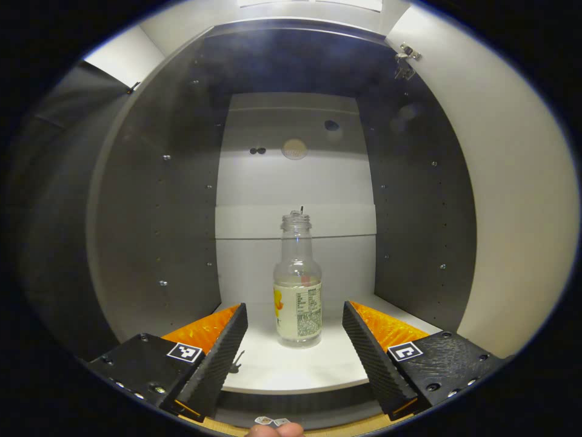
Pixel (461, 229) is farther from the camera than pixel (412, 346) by four inches.
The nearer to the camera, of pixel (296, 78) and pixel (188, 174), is pixel (188, 174).
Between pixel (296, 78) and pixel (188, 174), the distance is fifteen inches.
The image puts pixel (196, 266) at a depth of ten inches.
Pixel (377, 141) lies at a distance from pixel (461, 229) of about eleven inches.
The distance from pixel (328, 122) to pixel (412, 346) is nineteen inches.
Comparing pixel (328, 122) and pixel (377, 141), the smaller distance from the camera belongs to pixel (377, 141).
